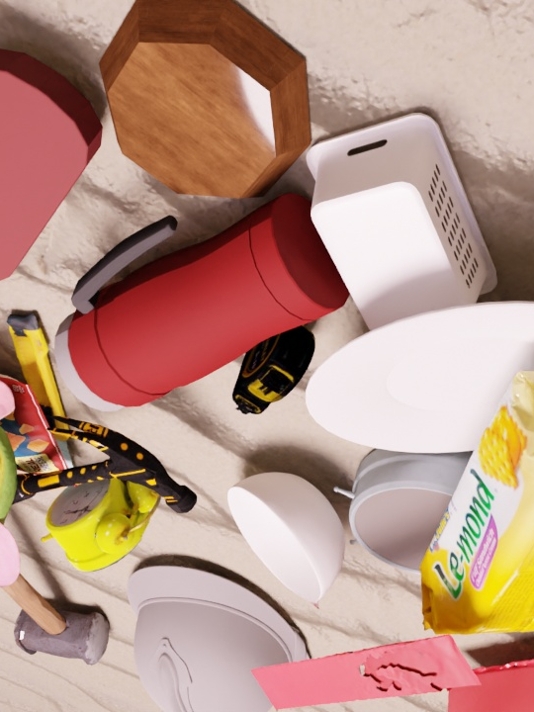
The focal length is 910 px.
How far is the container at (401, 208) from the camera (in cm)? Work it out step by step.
Opposite edges: (358, 128), (429, 310)
Actual size across the line of sight: about 11.4 cm
Size in the image = sqrt((429 - 358)^2 + (310 - 128)^2) = 195 px
Depth = focal length * actual size / size in the image = 910 * 11.4 / 195 = 53.2 cm
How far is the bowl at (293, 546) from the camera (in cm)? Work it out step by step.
Opposite edges: (241, 480), (331, 587)
Actual size across the line of sight: about 11.4 cm
Size in the image = sqrt((331 - 241)^2 + (587 - 480)^2) = 140 px
Depth = focal length * actual size / size in the image = 910 * 11.4 / 140 = 74.1 cm
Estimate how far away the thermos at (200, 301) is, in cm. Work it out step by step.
Opposite edges: (54, 363), (316, 232)
Actual size across the line of sight: about 18.8 cm
Size in the image = sqrt((316 - 54)^2 + (363 - 232)^2) = 293 px
Depth = focal length * actual size / size in the image = 910 * 18.8 / 293 = 58.4 cm
